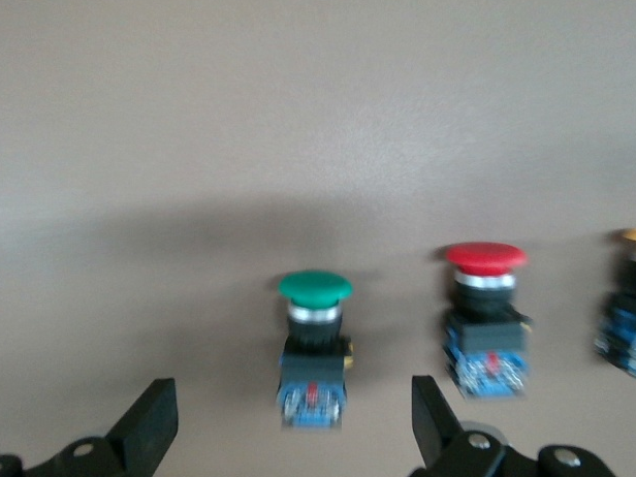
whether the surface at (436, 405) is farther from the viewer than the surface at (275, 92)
No.
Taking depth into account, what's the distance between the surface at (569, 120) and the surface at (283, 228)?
16.9cm.
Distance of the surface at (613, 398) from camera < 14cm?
No.
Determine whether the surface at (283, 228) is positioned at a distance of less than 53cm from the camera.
Yes.
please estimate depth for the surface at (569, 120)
21.8cm.
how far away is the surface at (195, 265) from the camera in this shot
22.7cm.
